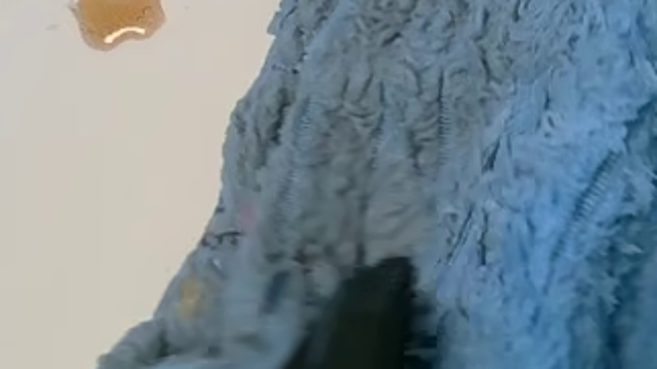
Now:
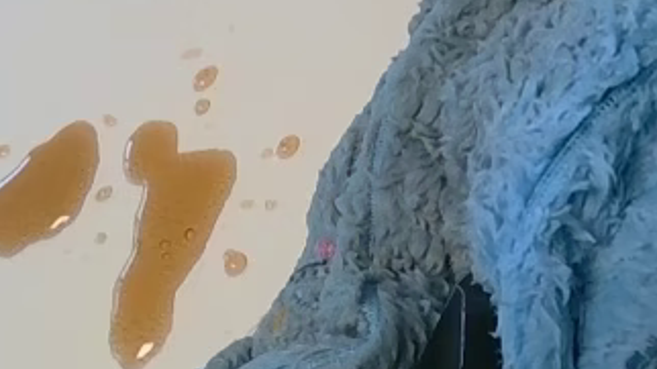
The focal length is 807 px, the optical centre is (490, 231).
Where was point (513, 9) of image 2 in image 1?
moved
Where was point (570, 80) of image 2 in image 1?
moved
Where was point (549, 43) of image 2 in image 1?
moved
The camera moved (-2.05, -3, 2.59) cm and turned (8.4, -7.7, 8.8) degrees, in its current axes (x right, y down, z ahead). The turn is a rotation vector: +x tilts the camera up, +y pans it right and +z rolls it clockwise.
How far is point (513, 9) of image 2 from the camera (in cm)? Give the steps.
Same point in image 1: it moved, so can't triangulate
Estimated depth ~ 11.1 cm
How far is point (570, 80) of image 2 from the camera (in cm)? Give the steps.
Same point in image 1: it moved, so can't triangulate
Estimated depth ~ 9.1 cm
